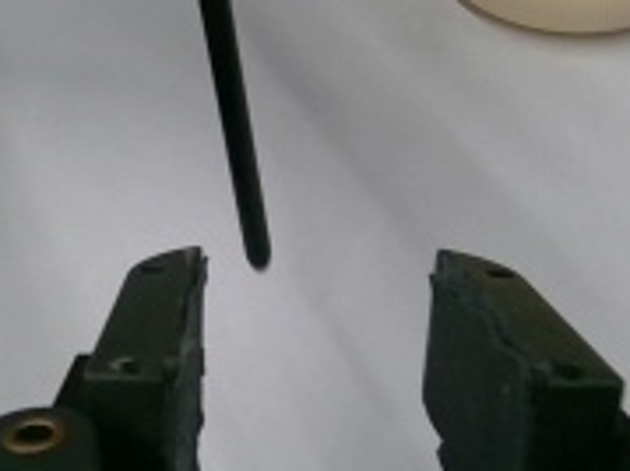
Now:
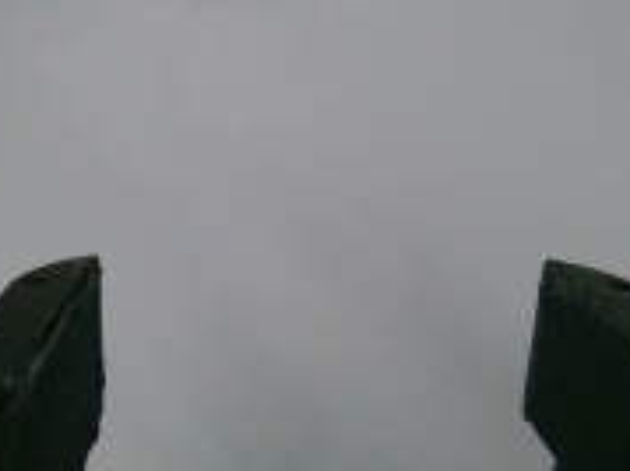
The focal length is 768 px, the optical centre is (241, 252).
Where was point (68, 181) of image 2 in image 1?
[361, 379]
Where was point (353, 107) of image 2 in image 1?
out of view
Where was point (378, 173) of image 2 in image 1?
out of view
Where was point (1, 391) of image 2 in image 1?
on the gripper
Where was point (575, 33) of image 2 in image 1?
out of view
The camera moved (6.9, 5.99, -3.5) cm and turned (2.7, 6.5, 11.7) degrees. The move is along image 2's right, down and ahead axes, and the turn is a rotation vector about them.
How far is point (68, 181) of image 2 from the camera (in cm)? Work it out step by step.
Match in image 1: (361, 379)
Lens distortion: small
With the camera's turn undone = (361, 379) rotated by (-2.7, -6.5, -11.7) degrees = (301, 396)
Parallax in x = 301 − 68 = 233 px
Pixels from centre = 301 − 241 = 60 px
Depth = (focal length × move right − pixels from centre × move ahead) / parallax = (768 × 6.9 − 60 × (-3.5)) / 233 = (5299.2 − (-210)) / 233 = 5509.2 / 233 = 23.6 cm
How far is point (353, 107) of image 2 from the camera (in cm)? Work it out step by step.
Match in image 1: out of view, so can't triangulate
Depth ≈ 23.8 cm
